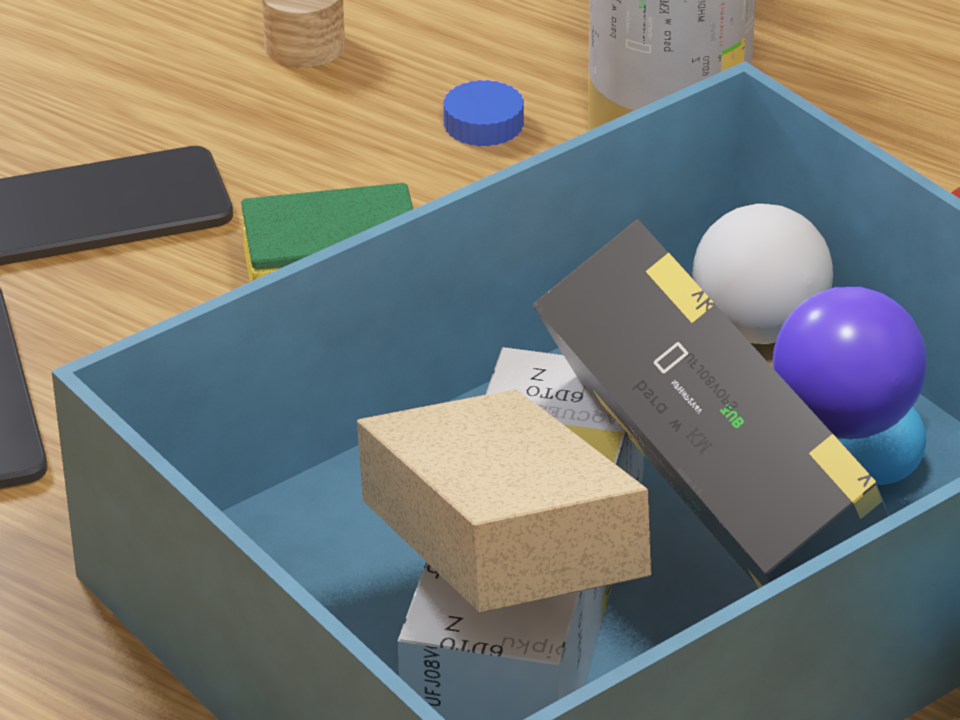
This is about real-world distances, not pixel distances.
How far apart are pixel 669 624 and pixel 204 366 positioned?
9.39 inches

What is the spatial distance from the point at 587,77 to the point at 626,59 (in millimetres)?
116

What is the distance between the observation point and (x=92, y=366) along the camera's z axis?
133.4 cm

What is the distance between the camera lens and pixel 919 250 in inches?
57.22

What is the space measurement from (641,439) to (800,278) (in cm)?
15.2

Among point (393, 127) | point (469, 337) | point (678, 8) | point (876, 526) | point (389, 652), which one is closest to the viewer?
point (876, 526)

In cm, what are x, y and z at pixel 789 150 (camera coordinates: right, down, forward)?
(15.2, -10.3, 150.6)

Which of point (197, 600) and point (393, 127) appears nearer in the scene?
point (197, 600)

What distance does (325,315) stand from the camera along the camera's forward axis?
141.0 cm

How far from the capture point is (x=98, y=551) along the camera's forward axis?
1368mm

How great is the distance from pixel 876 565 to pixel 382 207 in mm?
419

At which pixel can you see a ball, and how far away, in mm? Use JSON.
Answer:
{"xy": [852, 360], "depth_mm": 1304}

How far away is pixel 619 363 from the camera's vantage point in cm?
130.3

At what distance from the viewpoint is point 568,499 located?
1.214m

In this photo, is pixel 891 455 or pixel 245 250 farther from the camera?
pixel 245 250

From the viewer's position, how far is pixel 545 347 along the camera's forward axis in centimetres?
152.2

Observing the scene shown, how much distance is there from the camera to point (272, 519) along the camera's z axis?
142.8 centimetres

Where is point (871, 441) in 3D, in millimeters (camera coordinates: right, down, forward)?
(181, 38, 1417)
